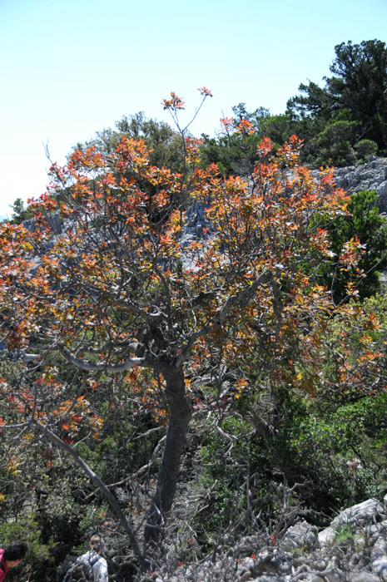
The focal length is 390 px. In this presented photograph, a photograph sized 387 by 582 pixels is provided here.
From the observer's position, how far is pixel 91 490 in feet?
35.7

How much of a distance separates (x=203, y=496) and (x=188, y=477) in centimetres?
234

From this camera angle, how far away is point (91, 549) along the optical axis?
232 inches

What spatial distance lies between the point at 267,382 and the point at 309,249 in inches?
138

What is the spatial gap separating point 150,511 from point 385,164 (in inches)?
968

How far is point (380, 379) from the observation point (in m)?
7.52

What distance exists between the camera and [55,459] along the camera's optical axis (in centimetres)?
930

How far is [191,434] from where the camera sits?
861 cm

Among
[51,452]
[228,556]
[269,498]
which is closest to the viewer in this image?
[228,556]

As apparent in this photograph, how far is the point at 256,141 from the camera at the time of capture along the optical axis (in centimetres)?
2545

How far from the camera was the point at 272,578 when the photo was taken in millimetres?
3064

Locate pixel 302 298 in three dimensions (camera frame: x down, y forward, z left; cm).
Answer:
(10, 537, -149)

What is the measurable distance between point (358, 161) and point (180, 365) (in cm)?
2551

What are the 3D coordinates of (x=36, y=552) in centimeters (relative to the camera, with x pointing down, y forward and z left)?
(564, 848, 339)

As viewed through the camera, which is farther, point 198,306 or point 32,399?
point 32,399

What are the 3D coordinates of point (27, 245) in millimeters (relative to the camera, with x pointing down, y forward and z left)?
(-602, 5227, 2208)

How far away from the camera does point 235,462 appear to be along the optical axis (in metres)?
7.08

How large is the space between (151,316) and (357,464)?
4380 mm

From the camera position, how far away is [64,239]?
5.78 metres

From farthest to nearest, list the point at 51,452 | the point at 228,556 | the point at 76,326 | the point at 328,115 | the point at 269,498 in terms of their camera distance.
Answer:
the point at 328,115
the point at 51,452
the point at 269,498
the point at 76,326
the point at 228,556

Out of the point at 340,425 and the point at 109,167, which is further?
the point at 340,425

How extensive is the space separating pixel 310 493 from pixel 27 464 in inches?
266
